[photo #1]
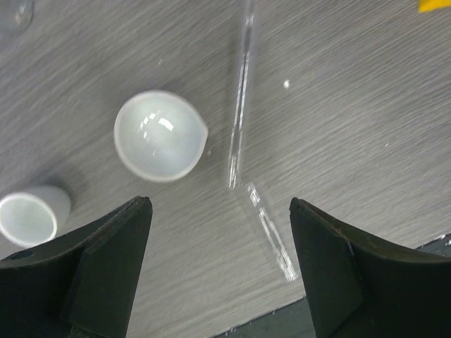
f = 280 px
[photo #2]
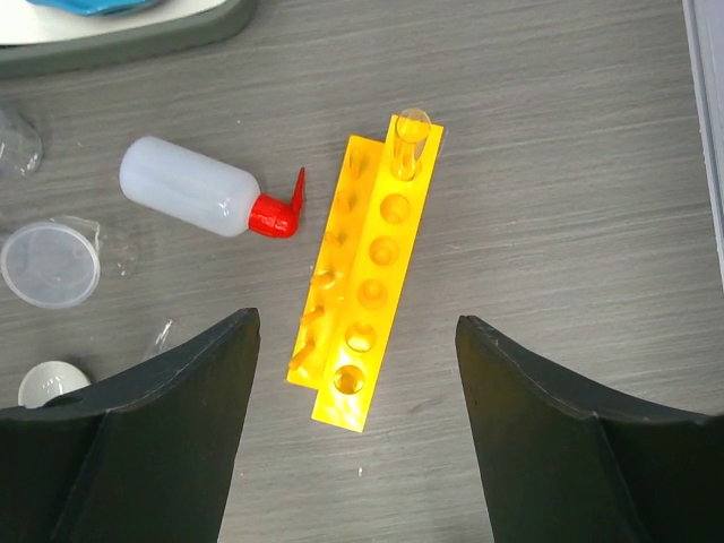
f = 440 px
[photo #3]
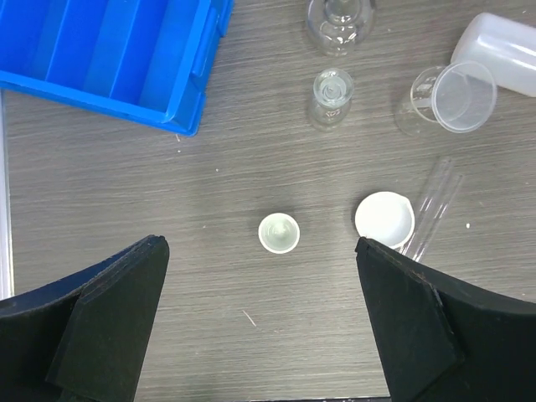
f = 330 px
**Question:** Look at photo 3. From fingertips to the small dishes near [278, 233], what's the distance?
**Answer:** 23.6 centimetres

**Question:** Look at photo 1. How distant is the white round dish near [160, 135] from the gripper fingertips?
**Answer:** 9.0 centimetres

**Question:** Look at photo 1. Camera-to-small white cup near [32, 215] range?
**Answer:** 22.2 centimetres

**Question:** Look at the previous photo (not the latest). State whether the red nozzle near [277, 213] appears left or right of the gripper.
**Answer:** Left

